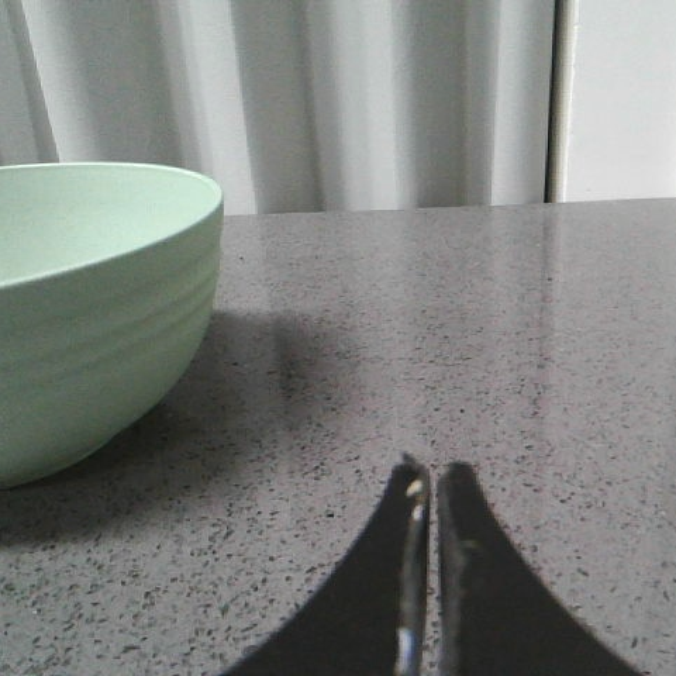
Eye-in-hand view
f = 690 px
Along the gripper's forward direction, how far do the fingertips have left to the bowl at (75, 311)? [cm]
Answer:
Along the tool axis, the bowl at (75, 311) sits beyond the tool tip by 10.3 centimetres.
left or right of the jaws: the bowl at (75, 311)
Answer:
For alignment with the bowl at (75, 311), the direction of travel is left.
